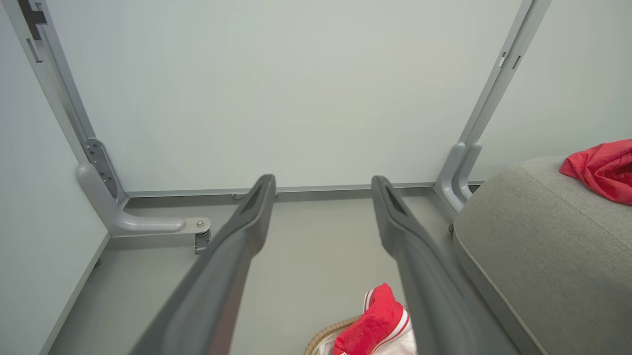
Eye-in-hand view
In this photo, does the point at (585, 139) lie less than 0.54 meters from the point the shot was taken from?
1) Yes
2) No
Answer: 2) No
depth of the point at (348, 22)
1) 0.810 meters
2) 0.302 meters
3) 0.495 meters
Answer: 3) 0.495 meters
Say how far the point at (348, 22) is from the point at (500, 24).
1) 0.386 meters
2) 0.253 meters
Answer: 1) 0.386 meters
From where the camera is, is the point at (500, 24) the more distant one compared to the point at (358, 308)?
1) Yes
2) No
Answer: 1) Yes
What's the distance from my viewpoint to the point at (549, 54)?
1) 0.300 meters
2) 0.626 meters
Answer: 2) 0.626 meters
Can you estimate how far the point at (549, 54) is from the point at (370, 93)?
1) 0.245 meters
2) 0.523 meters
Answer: 2) 0.523 meters
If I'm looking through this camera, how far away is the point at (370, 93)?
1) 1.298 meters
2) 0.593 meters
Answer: 2) 0.593 meters
